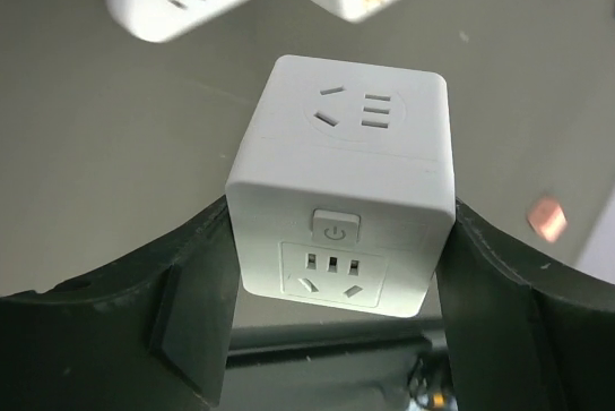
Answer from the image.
Operator: How far should the jaws open to grab the white cube plug located at <340, 188>? Answer in cm. A rough figure will do.
Robot: 6 cm.
